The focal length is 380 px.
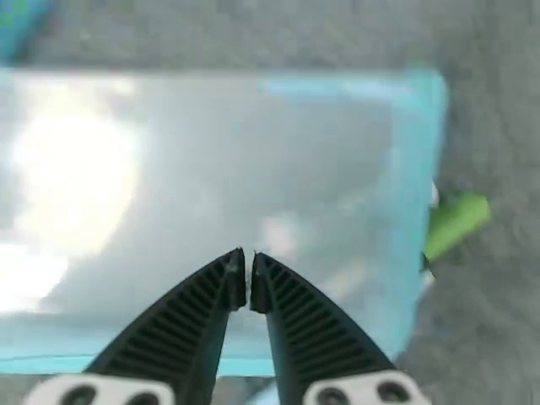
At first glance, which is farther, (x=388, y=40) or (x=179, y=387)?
(x=388, y=40)

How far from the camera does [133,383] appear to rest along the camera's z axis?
72 mm

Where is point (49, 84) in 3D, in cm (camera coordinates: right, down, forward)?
(-10.4, -5.3, 17.3)

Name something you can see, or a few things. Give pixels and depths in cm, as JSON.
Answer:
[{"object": "green cap", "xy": [456, 224], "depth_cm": 19.5}]

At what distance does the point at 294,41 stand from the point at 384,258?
11.7 cm

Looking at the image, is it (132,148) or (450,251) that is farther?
(450,251)

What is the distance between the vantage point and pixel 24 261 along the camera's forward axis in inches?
7.06

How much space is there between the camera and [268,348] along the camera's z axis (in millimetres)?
195

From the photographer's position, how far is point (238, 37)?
179 millimetres

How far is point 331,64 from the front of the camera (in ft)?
0.608

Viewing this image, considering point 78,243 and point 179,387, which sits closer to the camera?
point 179,387

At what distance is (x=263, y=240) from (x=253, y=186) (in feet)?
0.090

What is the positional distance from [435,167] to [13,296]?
0.710ft

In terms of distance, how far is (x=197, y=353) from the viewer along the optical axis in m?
0.086

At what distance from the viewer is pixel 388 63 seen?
0.618ft

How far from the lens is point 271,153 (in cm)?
18.6

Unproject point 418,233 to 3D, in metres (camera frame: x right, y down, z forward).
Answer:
(0.072, 0.016, 0.197)

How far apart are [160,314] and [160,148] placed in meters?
0.104
